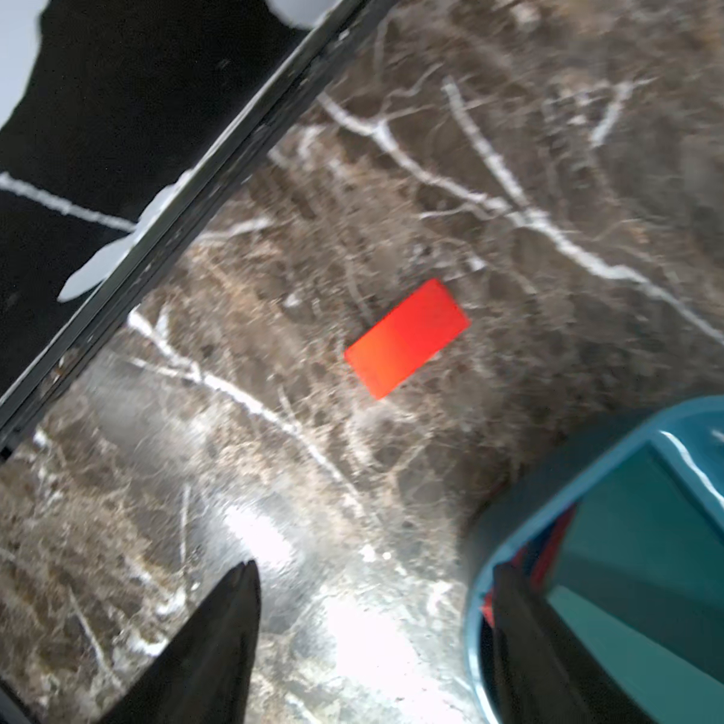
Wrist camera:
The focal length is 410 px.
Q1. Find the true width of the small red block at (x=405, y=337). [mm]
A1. 30 mm

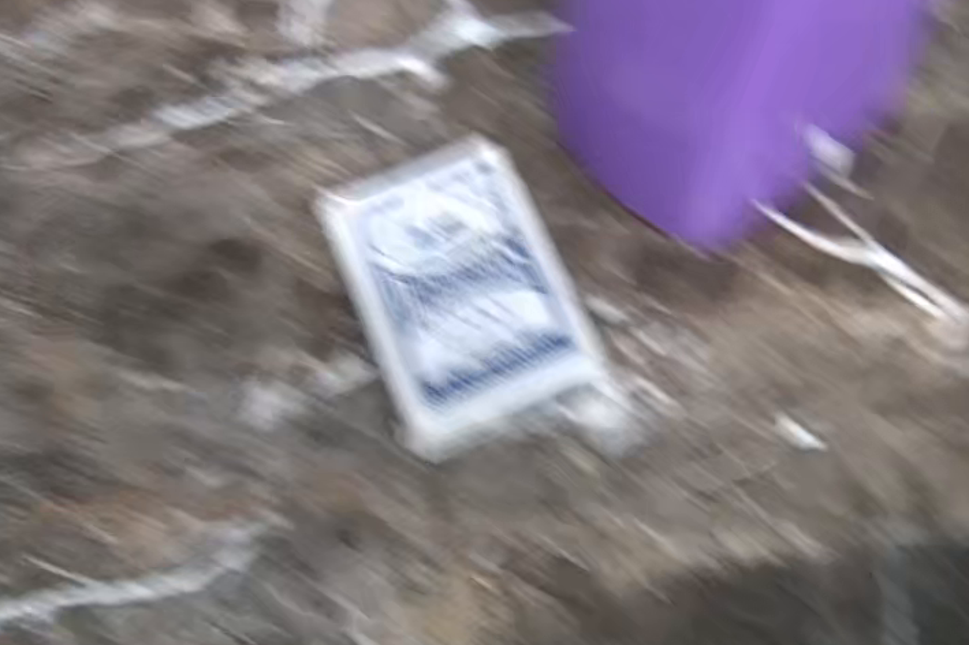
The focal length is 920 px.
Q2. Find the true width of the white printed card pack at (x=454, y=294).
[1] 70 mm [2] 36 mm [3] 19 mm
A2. 1

